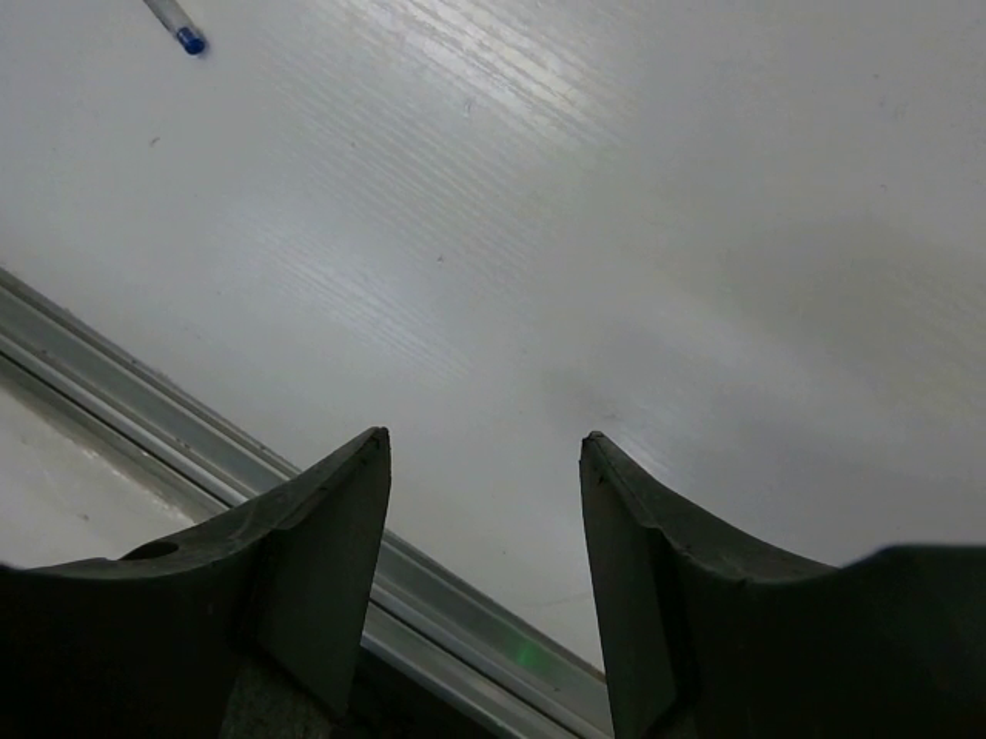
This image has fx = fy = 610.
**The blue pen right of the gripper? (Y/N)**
N

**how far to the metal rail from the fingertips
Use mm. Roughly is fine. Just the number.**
224

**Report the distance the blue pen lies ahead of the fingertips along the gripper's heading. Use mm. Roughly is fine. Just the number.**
185

